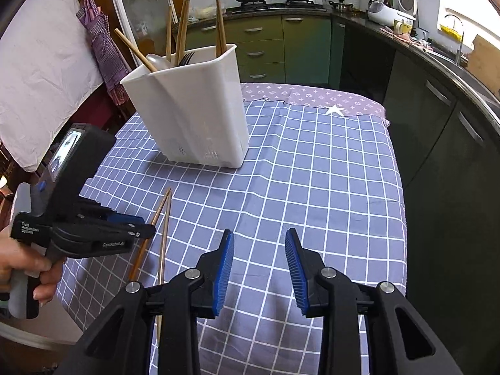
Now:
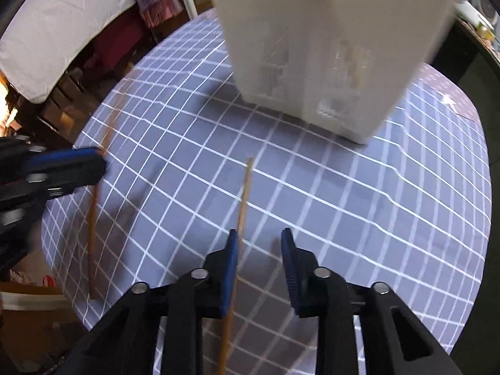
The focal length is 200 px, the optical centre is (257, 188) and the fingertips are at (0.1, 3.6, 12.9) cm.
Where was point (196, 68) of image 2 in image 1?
[144, 144]
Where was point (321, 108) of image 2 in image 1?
[206, 154]
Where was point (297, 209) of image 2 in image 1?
[195, 214]
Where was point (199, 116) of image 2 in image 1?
[145, 174]
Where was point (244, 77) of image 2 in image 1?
[162, 147]
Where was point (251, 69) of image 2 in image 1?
[162, 142]
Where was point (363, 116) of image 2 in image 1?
[221, 150]
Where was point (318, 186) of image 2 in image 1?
[206, 199]
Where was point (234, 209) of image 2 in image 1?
[163, 221]
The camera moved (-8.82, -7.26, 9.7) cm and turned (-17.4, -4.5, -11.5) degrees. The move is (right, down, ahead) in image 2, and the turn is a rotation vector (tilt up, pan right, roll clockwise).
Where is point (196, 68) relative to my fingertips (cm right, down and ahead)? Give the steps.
In image 1: (144, 144)
Lens distortion: too large to triangulate
Depth ≈ 21.8 cm
Right of the camera ≈ -8.0 cm
Down from the camera ≈ -15.7 cm
Offset = (right, down, depth) - fingertips = (-8.0, -15.7, 21.8) - (0.1, 3.6, 12.9) = (-8.1, -19.3, 8.9) cm
Between the fingers? no
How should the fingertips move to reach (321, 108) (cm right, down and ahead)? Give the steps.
In image 1: (206, 154)
Lens distortion: too large to triangulate
Depth ≈ 14.6 cm
Right of the camera ≈ 5.2 cm
Down from the camera ≈ -6.4 cm
Offset = (right, down, depth) - fingertips = (5.2, -6.4, 14.6) - (0.1, 3.6, 12.9) = (5.1, -10.0, 1.7) cm
Between the fingers? no
